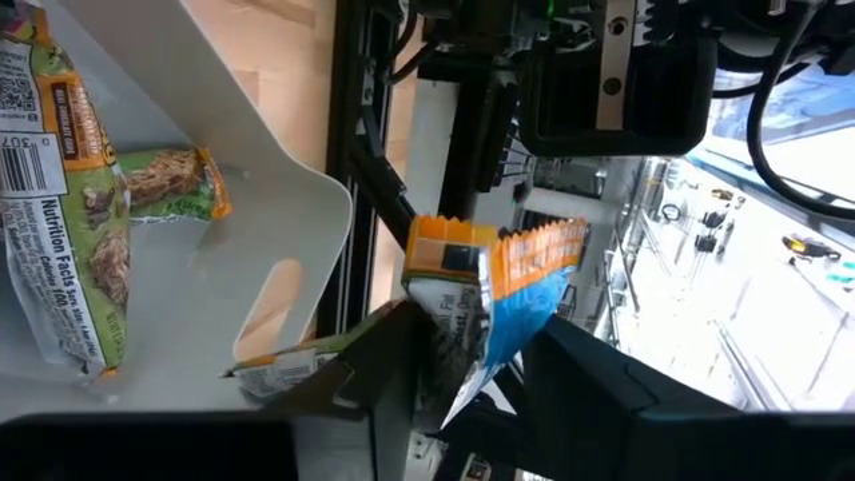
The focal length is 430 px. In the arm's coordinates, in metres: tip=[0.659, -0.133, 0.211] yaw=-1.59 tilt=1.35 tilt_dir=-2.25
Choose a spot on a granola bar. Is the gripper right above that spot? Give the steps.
Granola bar: at (494, 301)
Where the gripper would land: (40, 205)
Offset right in the image ≈ -0.008 m, ignoring height (the point only appears right of the landing spot because of the viewpoint)
Offset up in the image ≈ 0.028 m, ignoring height (the point only appears below the landing spot because of the viewpoint)
Image right, in the arm's axes = (cos(yaw), sin(yaw)) = (cos(-1.59), sin(-1.59)) = (-0.019, -1.000)
Image up, in the arm's axes = (-sin(yaw), cos(yaw)) = (1.000, -0.019)
Move = offset right * image right + offset up * image up = -0.008 * (-0.019, -1.000) + 0.028 * (1.000, -0.019) = (0.028, 0.007) m
Target = tip + move = (0.659, -0.133) + (0.028, 0.007) = (0.687, -0.126) m
Distance to move = sqrt(0.028^2 + 0.007^2) = 0.029 m
Lined up (within 0.02 m)? 0.029 >= 0.02, so no
